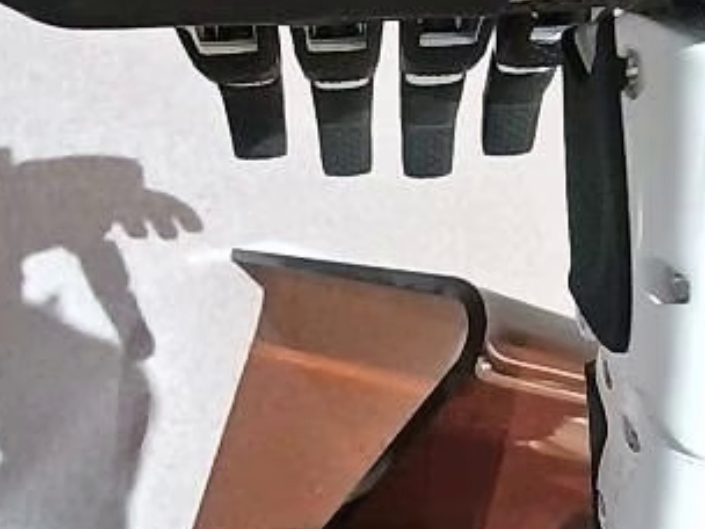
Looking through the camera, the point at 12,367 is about 47.9 centimeters away.
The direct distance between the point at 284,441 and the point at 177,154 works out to 21.9 centimeters.
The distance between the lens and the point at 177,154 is 52.9 centimeters.
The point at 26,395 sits 48.2 centimeters from the camera.
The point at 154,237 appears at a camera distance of 52.0 centimeters.
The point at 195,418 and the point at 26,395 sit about 10.8 centimeters from each other.
